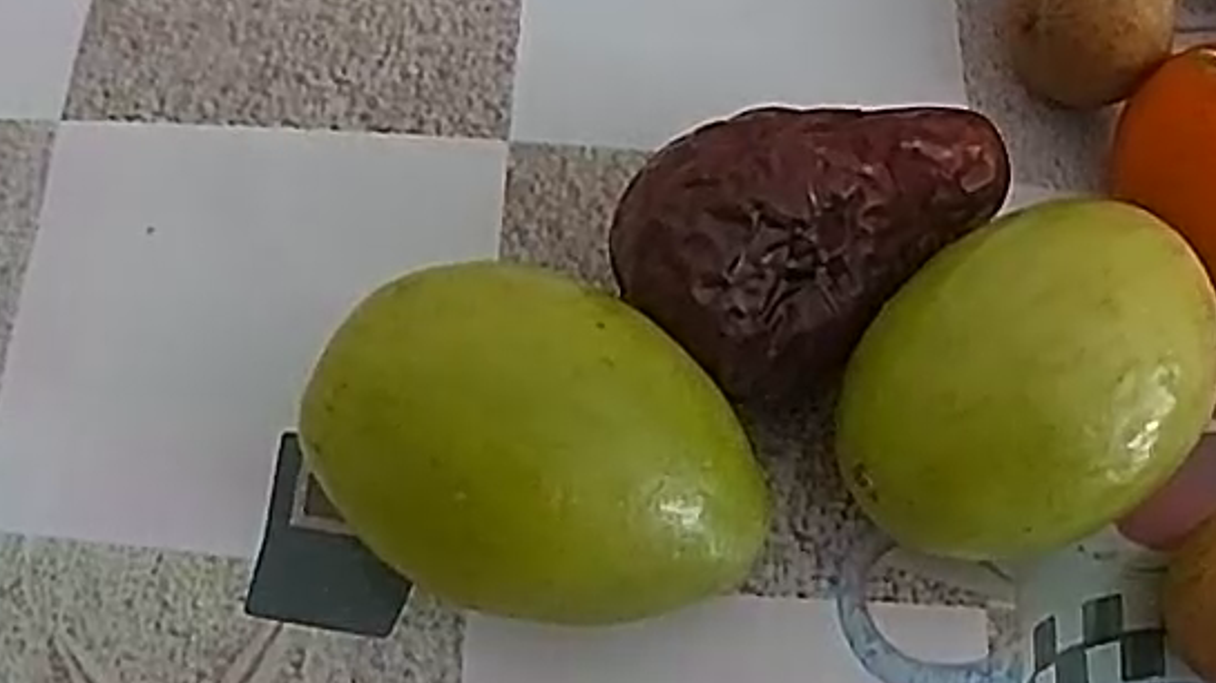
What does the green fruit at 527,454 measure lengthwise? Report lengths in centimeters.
Around 5 centimetres.
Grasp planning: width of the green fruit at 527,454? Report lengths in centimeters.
Around 4 centimetres.
